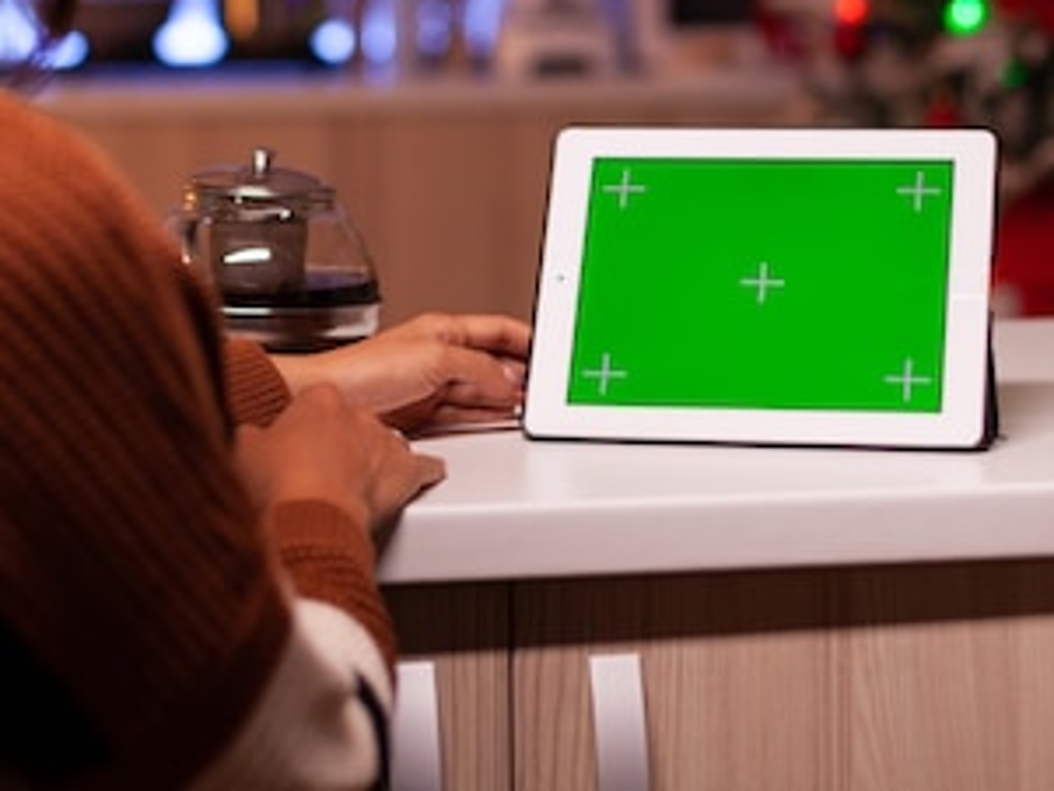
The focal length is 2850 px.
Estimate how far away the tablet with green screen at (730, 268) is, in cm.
161.6
